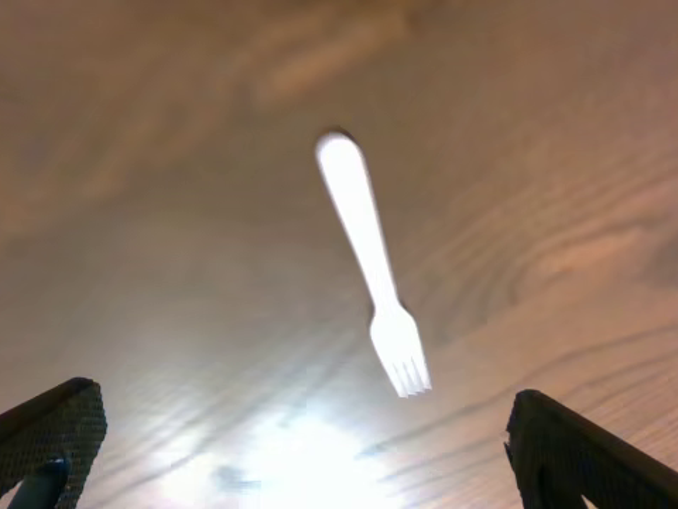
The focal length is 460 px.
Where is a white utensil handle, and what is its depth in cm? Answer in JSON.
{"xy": [342, 164], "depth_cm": 26.6}
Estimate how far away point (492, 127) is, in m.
0.27
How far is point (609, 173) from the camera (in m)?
0.28
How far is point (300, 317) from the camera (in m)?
0.28
